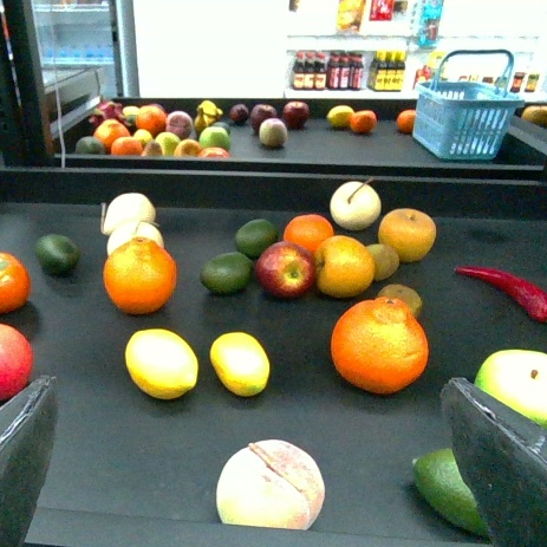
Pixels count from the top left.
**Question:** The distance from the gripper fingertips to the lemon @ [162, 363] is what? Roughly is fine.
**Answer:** 404 mm

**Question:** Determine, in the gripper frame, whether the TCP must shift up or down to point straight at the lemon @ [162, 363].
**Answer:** down

